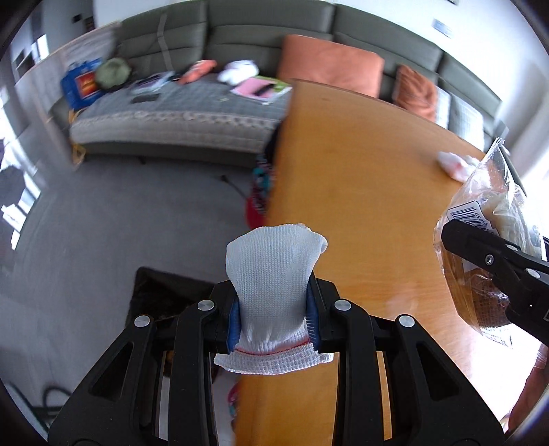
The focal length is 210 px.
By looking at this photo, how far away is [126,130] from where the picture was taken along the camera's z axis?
78.4 centimetres

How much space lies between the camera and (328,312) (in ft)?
0.253

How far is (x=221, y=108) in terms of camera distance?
0.768 meters

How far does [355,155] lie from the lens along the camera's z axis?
289 mm

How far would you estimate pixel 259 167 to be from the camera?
62.5cm

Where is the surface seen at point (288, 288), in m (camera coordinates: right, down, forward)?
(0.006, 0.032, 0.094)

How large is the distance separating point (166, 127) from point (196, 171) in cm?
38.3

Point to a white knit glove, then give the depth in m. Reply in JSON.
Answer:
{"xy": [273, 288], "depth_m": 0.093}

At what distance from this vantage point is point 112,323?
25.47 inches

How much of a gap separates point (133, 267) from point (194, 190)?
510mm

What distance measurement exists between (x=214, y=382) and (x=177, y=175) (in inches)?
41.63

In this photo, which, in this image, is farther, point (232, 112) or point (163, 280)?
point (232, 112)

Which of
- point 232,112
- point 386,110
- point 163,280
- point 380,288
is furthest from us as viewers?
point 232,112

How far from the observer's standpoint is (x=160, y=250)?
0.873 meters

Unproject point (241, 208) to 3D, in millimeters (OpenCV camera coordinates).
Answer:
(-168, -54, 1035)

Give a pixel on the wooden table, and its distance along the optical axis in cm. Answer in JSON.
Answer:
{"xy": [370, 178], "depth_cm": 26.7}

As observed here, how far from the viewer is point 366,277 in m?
0.192

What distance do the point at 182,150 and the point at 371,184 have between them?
0.895 meters

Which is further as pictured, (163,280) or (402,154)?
(163,280)
